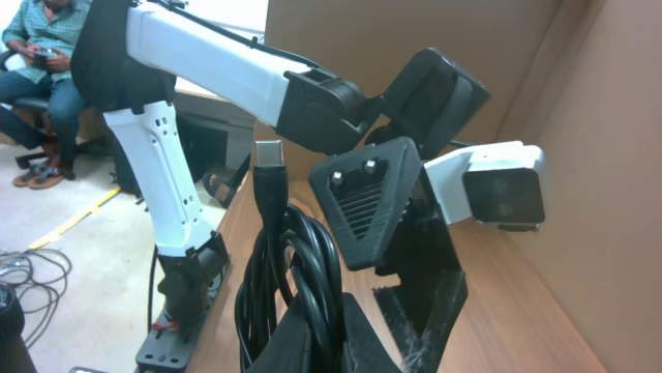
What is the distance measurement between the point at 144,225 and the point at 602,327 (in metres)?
2.048

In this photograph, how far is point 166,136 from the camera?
40.2 centimetres

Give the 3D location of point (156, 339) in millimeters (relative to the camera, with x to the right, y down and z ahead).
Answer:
(-247, 222, 481)

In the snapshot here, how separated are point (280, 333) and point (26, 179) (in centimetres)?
273.0

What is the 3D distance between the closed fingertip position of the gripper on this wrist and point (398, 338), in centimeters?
14.1

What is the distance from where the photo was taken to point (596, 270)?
2.267ft

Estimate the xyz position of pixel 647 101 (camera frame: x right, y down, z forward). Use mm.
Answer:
(615, -163, 640)

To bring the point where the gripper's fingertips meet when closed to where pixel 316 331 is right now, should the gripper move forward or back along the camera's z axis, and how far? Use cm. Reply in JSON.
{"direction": "back", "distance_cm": 2.2}

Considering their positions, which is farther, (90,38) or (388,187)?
(90,38)

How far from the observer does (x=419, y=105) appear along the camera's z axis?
0.266 meters

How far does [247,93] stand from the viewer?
0.996 ft

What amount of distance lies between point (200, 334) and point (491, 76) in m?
0.892

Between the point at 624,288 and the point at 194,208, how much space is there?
0.782m

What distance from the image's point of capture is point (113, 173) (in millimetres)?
2304

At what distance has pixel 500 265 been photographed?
0.853 m

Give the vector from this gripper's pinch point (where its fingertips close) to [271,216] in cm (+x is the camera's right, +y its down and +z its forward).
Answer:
(-1.6, -2.6, 0.4)

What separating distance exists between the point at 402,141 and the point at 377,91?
75.8cm

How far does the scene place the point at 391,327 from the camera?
0.727 ft

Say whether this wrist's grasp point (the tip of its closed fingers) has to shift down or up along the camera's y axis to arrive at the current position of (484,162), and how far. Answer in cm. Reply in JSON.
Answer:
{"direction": "up", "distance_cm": 5.0}

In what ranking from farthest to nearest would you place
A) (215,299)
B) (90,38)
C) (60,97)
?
(60,97) > (215,299) > (90,38)

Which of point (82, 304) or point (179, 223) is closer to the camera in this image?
point (179, 223)

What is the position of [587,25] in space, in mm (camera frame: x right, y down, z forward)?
(621, -384, 795)

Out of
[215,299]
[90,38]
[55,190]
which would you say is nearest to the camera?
[90,38]

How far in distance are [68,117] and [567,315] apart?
2.432m

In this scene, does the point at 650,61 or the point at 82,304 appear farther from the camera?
the point at 82,304

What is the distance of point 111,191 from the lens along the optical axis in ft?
7.039

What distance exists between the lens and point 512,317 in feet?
2.297
